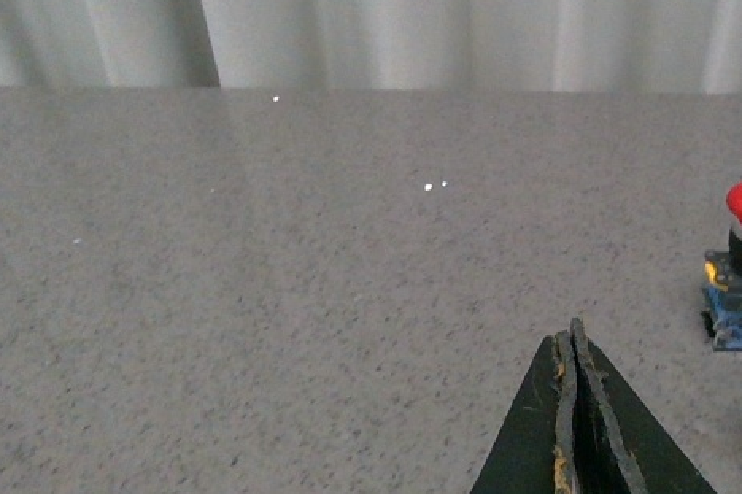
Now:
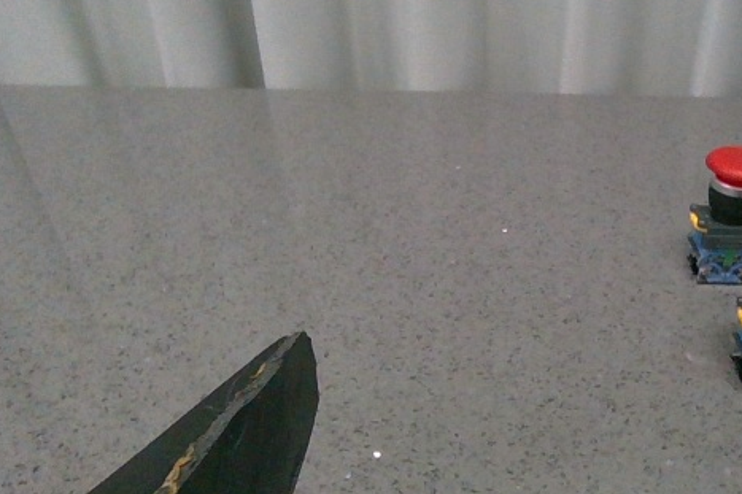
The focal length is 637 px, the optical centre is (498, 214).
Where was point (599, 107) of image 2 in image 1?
[598, 107]
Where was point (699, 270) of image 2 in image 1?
[717, 334]
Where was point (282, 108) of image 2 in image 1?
[234, 112]
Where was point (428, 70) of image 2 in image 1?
[404, 66]
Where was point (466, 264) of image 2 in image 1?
[426, 322]
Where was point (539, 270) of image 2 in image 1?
[516, 331]
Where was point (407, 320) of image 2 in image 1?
[344, 406]
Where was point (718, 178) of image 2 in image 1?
out of view
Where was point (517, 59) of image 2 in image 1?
[504, 53]
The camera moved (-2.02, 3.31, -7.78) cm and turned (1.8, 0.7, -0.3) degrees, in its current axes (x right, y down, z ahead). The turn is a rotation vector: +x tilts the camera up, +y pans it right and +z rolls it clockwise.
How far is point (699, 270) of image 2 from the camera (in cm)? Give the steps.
In image 1: (717, 334)
Lens distortion: small
Corrected for the turn = (717, 334) rotated by (-1.8, -0.7, 0.3) degrees = (709, 355)
Parallax in y = 355 - 270 = 85 px
Pixels from centre = 355 - 214 = 141 px
Depth = (focal length * move down - pixels from centre * move ahead) / parallax = (637 * 3.31 - 141 * (-7.78)) / 85 = (2108.47 - (-1096.98)) / 85 = 3205.45 / 85 = 37.7 cm
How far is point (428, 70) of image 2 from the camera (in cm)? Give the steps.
In image 1: (404, 66)
Lens distortion: small
Corrected for the turn = (404, 66) rotated by (-1.8, -0.7, 0.3) degrees = (397, 86)
Parallax in x = 397 - 428 = -31 px
Pixels from centre = 397 - 498 = -101 px
Depth = (focal length * move right - pixels from centre * move ahead) / parallax = (637 * (-2.02) - (-101) * (-7.78)) / (-31) = (-1286.74 - 785.78) / (-31) = -2072.52 / (-31) = 66.9 cm
